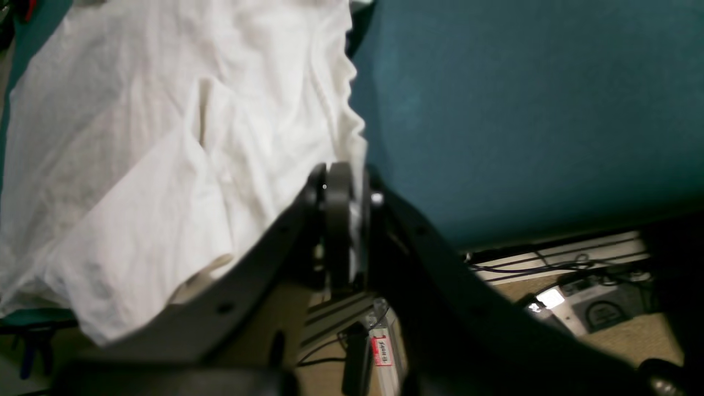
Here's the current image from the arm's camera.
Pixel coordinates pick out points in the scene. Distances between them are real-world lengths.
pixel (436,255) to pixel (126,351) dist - 0.062 m.
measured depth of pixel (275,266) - 0.069 m.
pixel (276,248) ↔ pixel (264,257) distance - 0.004 m.
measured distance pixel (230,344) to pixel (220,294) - 0.013 m.
